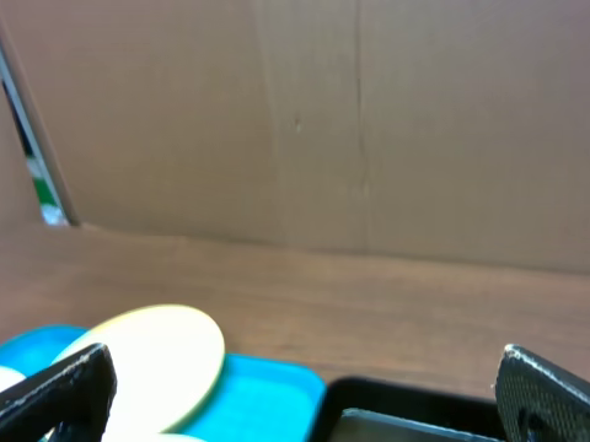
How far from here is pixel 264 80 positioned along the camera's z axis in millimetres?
629

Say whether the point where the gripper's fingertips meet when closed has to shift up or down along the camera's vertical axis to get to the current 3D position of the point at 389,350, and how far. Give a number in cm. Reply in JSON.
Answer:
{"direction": "down", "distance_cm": 11.3}

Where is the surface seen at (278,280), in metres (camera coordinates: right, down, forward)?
(-0.025, 0.094, 0.630)

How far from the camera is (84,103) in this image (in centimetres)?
82.1

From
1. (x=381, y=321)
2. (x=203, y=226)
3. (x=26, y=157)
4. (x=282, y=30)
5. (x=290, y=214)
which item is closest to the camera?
(x=381, y=321)

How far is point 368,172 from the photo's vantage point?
0.62 meters

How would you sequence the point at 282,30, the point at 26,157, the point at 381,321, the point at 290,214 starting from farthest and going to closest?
the point at 26,157, the point at 290,214, the point at 282,30, the point at 381,321

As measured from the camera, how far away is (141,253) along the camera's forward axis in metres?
0.78

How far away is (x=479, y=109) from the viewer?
20.79 inches

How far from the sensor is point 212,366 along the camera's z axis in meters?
0.41

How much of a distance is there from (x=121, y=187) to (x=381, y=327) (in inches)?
25.88

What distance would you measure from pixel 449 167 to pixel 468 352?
0.27 meters

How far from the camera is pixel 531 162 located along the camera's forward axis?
1.735 ft

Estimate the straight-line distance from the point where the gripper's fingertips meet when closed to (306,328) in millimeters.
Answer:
424

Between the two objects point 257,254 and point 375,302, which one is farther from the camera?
point 257,254

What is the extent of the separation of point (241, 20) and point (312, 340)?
1.572 ft

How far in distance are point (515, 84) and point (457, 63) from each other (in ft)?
0.25

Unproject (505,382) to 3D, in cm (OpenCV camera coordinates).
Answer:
(4.9, 3.7, 9.0)

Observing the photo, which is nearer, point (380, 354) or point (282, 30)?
point (380, 354)

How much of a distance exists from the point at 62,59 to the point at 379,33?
2.077ft

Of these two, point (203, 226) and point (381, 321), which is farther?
point (203, 226)

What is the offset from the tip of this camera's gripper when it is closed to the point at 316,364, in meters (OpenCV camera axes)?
(0.022, 0.125, 0.349)

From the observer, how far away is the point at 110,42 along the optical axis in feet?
2.38

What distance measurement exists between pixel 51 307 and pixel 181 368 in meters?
0.31

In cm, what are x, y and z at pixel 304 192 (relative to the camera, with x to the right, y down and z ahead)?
(1.6, -4.9, 68.3)

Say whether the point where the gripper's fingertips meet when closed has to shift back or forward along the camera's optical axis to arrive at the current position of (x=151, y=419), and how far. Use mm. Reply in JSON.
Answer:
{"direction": "forward", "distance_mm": 285}

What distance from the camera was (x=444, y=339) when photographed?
1.509 feet
